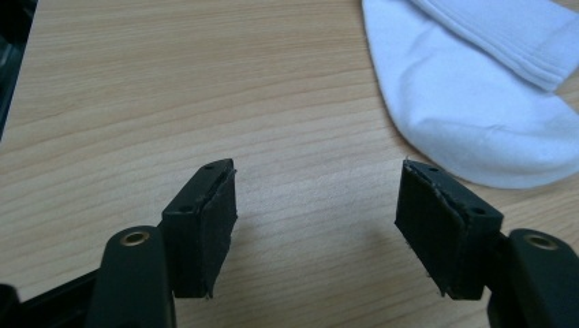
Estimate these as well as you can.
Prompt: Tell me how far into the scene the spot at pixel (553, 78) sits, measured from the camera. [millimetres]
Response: 144 mm

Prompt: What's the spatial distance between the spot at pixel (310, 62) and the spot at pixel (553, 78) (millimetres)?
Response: 119 mm

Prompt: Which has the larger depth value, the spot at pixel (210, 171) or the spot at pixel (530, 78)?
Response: The spot at pixel (530, 78)

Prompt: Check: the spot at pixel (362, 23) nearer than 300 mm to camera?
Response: Yes

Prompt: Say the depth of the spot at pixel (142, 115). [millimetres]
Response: 138 mm

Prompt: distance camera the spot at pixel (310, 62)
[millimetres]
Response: 157 mm

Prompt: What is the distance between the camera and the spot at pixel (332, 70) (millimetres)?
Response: 154 mm

